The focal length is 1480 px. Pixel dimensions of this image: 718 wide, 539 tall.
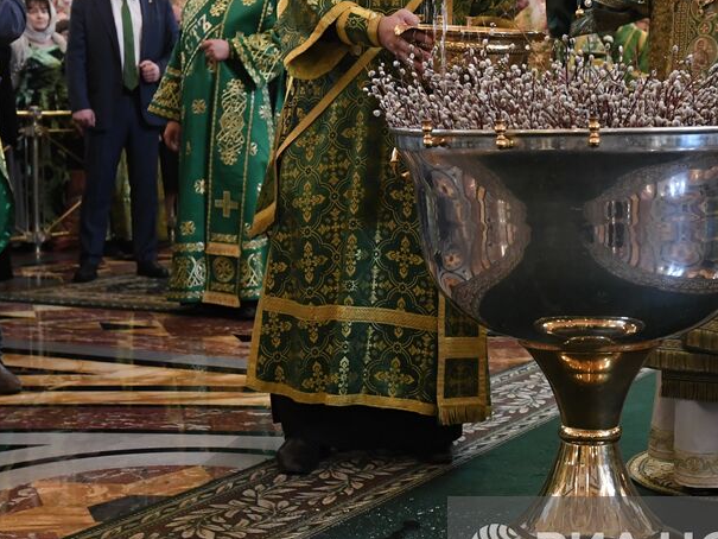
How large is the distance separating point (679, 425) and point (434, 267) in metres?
1.04

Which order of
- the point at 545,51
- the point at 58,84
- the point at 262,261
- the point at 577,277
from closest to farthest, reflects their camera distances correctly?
the point at 577,277
the point at 545,51
the point at 262,261
the point at 58,84

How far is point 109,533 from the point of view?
10.4ft

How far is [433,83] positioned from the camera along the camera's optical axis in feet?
9.33

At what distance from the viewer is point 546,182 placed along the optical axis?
2350 mm

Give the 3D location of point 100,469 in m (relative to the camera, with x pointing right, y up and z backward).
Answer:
(-0.65, -0.50, -3.79)

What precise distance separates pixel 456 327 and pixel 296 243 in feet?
1.50

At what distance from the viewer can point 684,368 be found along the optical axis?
3340 mm

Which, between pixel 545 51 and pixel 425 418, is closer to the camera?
pixel 545 51

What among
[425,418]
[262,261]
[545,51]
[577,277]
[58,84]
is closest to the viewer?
[577,277]

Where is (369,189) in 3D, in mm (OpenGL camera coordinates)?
(27, 197, -3619)

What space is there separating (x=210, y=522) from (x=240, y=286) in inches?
131

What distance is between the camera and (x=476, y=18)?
3.49m

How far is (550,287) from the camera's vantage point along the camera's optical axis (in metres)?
2.41

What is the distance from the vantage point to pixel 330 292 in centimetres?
366

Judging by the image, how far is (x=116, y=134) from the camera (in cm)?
774

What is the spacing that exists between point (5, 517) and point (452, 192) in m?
1.45

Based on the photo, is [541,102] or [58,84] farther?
[58,84]

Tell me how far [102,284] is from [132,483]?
13.4ft

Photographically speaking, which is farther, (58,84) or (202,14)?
(58,84)

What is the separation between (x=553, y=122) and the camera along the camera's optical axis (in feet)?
7.88

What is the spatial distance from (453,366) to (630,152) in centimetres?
134

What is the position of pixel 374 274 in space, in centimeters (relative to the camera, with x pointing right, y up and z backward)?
(4, -1, -362)
